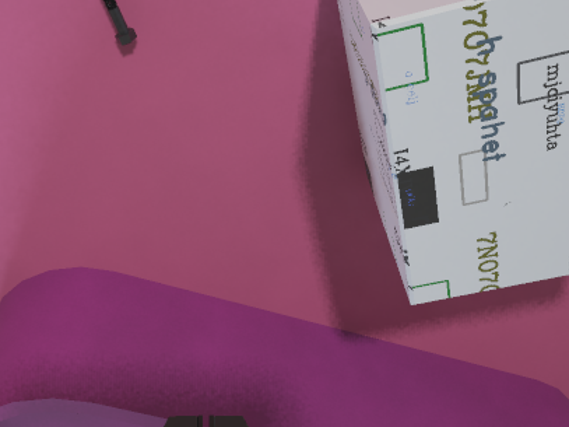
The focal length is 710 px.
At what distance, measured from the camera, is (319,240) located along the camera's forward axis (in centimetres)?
22.6

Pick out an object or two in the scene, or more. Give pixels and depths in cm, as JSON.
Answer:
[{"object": "box", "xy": [558, 73], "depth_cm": 13.5}, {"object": "bolt", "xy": [113, 9], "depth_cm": 17.2}]

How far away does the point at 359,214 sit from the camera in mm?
222

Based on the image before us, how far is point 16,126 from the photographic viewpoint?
19.2cm

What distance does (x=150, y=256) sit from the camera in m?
0.224

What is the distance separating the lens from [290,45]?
186 mm
